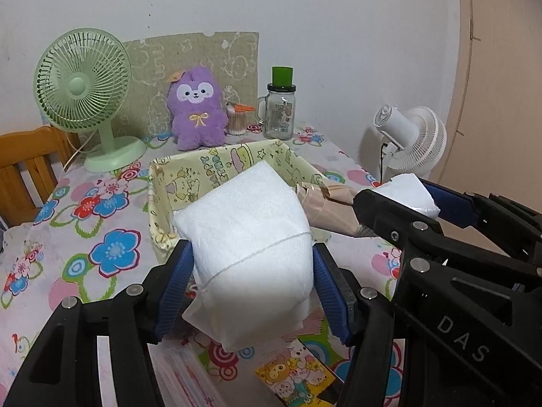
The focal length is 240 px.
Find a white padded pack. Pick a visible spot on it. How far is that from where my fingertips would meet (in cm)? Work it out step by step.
Where the fingertips would meet: at (249, 245), depth ≈ 13.1 cm
White padded pack: at (248, 252), depth ≈ 10.3 cm
Ahead = object depth - fingertip depth = 10.3 - 13.1 = -2.8 cm
Right of the fingertips ≈ -0.1 cm
Down from the fingertips ≈ -0.4 cm
Straight-line distance = √(ahead² + right² + down²) = √((-2.8)² + (-0.1)² + (-0.4)²) = 2.8 cm
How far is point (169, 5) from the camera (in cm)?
46.3
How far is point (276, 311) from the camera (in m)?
0.096
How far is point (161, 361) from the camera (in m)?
0.170
